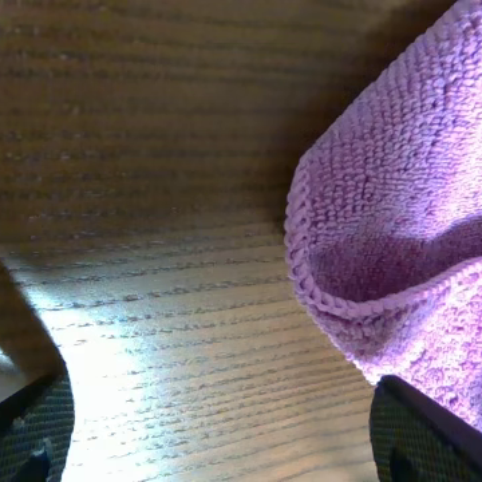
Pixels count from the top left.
Lateral shift needed to align the end effector with the purple terry cloth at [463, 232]?
Answer:
Right: 61 millimeters.
For the purple terry cloth, give the up-or-down offset from the gripper's boresight in the wrist image.
Answer:
Up: 28 millimeters.
What is the remaining forward travel for the fingers to reach the purple terry cloth?
Answer:
24 millimeters.
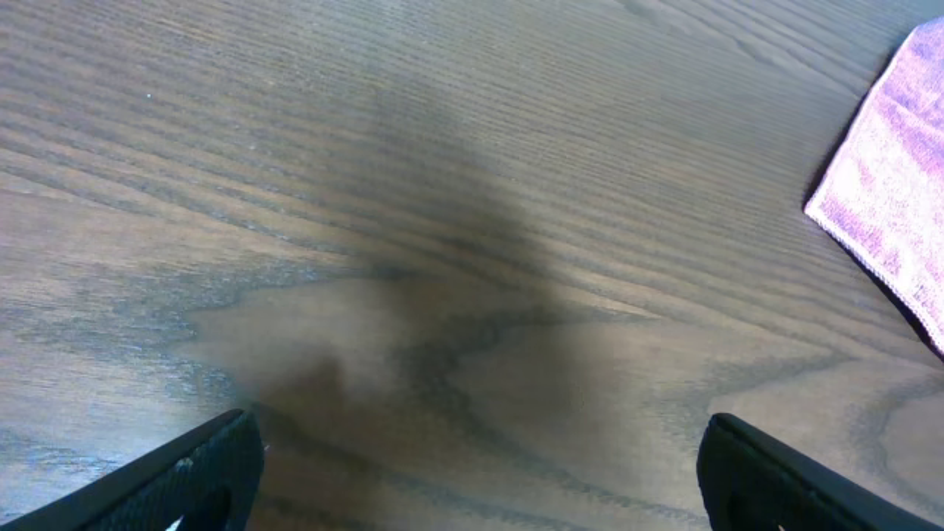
Lateral shift needed to align the end effector with the purple terry cloth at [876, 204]?
Answer:
Right: 236 millimeters.
What is the remaining forward travel for the fingers to reach the purple terry cloth?
Answer:
195 millimeters.
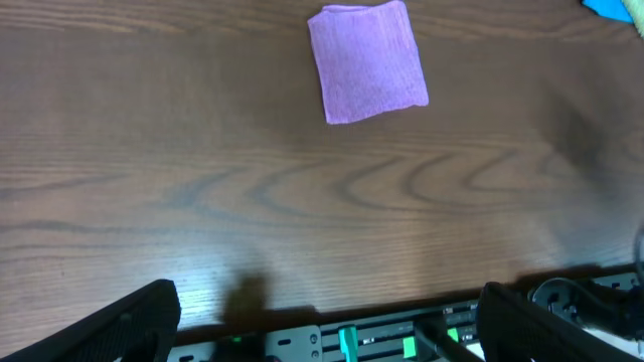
Lateral shift needed to align the end effector with the purple terry cloth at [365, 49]?
Answer:
Right: 55 millimeters.
What is the remaining forward travel for the fingers to reach the purple terry cloth?
Answer:
405 millimeters.
